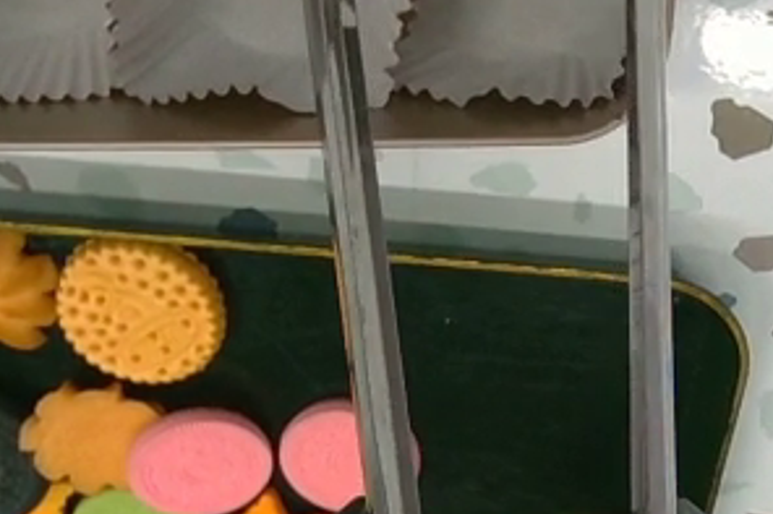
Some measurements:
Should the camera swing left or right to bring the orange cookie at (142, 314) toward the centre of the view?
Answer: Left
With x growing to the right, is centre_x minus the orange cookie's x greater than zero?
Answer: Yes
